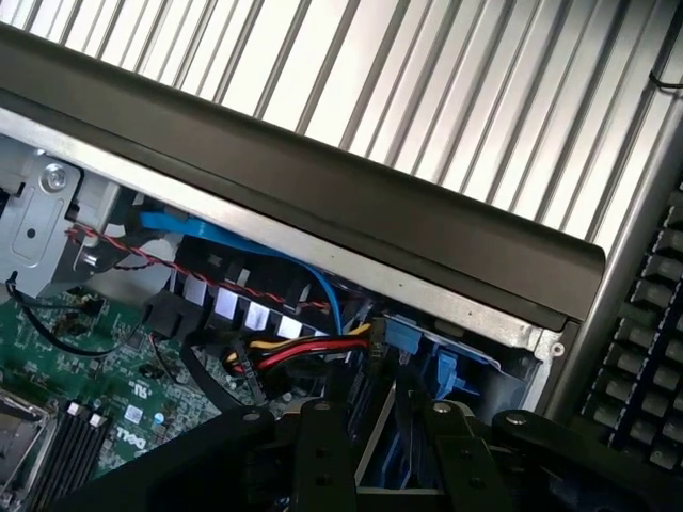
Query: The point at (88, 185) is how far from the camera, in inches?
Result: Its depth is about 10.1 inches.
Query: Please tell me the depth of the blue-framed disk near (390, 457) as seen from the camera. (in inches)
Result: Estimated at 8.0 inches.
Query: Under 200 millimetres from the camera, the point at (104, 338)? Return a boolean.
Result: false
